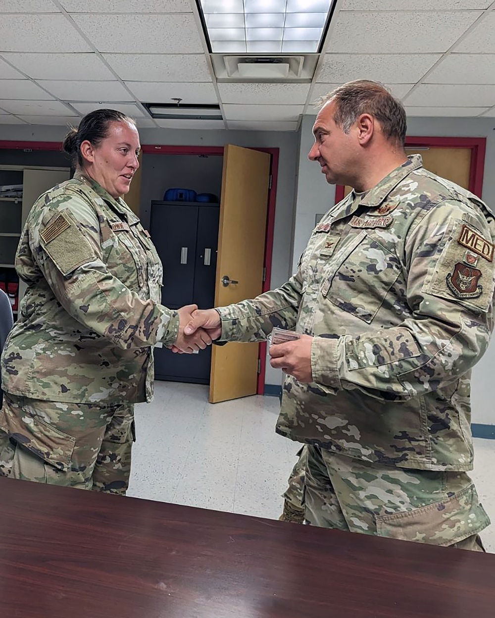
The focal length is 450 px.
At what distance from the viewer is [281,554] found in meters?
0.70

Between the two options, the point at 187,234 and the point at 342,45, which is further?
the point at 187,234

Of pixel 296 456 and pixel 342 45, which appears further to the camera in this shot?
pixel 296 456

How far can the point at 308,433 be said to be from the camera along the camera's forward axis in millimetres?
1169

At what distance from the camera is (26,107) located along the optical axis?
12.8 feet

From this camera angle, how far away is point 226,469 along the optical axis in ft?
8.91

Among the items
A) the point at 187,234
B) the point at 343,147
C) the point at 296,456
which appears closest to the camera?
the point at 343,147

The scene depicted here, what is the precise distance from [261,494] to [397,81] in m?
2.70

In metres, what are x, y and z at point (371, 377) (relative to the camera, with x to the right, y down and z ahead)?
(0.26, 0.14, 0.95)

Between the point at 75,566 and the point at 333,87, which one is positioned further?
the point at 333,87

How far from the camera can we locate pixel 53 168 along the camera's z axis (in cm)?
446

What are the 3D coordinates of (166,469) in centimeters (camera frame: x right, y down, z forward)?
(-48, 95, 267)

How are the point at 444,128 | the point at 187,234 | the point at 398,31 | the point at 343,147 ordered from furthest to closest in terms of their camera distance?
the point at 187,234 > the point at 444,128 > the point at 398,31 > the point at 343,147

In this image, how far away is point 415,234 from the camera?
102 centimetres

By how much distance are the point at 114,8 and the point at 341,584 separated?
257 centimetres

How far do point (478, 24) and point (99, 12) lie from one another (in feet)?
6.18

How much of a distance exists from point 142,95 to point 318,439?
125 inches

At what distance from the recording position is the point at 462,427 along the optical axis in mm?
1096

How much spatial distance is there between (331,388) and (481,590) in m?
0.53

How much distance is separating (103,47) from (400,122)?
7.07 ft

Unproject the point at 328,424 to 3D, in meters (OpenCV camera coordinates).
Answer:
(0.20, 0.29, 1.14)

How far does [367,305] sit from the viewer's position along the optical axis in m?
1.10

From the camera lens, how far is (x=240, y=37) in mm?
2594
